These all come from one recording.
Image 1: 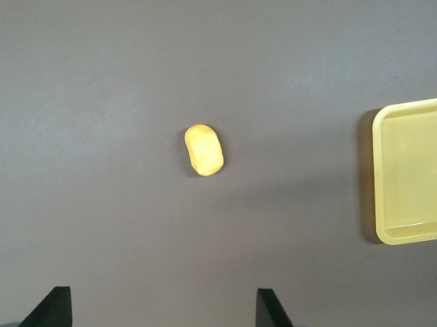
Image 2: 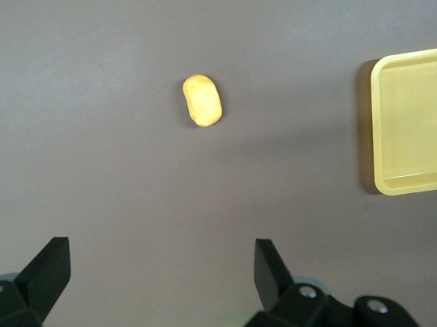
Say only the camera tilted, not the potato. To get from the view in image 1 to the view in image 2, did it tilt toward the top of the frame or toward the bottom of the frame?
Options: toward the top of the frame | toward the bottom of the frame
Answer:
toward the bottom of the frame
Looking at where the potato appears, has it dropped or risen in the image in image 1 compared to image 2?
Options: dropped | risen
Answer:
dropped
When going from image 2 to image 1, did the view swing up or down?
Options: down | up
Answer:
up
